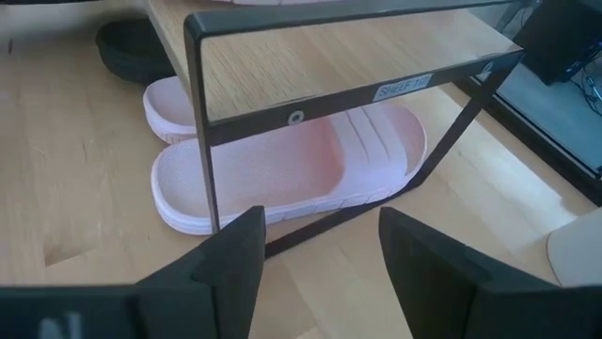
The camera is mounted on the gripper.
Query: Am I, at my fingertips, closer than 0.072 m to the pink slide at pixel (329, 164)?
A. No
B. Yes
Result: A.
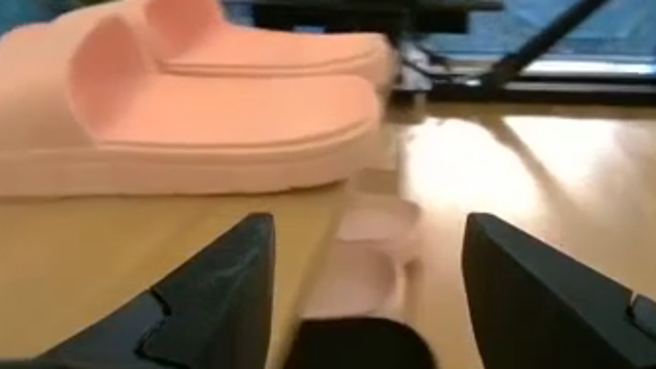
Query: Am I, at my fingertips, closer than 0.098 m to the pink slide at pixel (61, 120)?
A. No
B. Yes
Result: A.
